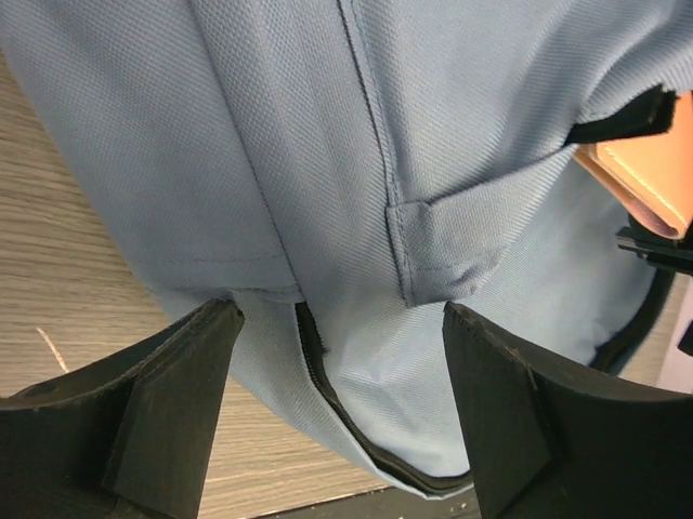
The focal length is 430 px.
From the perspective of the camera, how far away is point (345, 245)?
13.9cm

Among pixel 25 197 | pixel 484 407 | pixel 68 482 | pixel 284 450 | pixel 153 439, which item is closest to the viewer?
pixel 68 482

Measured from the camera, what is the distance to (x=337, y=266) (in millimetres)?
142

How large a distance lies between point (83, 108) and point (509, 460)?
14.2 centimetres

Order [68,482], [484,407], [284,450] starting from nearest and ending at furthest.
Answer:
1. [68,482]
2. [484,407]
3. [284,450]

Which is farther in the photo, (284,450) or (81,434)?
(284,450)

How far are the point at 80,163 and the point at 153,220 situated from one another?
0.087 feet

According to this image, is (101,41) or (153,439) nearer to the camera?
(153,439)

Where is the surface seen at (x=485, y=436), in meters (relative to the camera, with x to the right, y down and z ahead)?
(0.035, 0.044, 0.107)

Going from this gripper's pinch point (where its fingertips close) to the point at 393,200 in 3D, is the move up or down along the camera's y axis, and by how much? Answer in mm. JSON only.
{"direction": "up", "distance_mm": 37}

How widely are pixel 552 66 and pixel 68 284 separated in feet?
0.632

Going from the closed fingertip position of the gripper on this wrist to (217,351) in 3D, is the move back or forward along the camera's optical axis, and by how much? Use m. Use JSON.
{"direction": "back", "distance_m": 0.021}

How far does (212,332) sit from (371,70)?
0.284ft

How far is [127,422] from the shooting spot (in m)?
0.075

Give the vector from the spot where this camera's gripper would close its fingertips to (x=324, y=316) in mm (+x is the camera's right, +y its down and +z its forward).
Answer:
(-5, 2, 6)

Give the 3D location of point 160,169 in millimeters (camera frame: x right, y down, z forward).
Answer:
(-56, -28, 126)

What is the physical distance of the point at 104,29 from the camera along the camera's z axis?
10.6 cm

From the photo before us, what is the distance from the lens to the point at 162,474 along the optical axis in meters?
0.091

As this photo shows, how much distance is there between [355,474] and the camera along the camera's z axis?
0.292 meters

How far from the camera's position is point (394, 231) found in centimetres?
13.8

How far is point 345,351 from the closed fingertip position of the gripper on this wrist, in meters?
0.025

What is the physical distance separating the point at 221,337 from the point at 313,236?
0.141ft

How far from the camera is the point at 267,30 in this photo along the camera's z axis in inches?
4.07

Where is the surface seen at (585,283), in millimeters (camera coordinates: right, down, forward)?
(160, 15, 284)

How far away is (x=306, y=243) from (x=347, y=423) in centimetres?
8.6

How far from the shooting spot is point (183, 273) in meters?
0.149

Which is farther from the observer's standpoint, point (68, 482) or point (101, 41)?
point (101, 41)
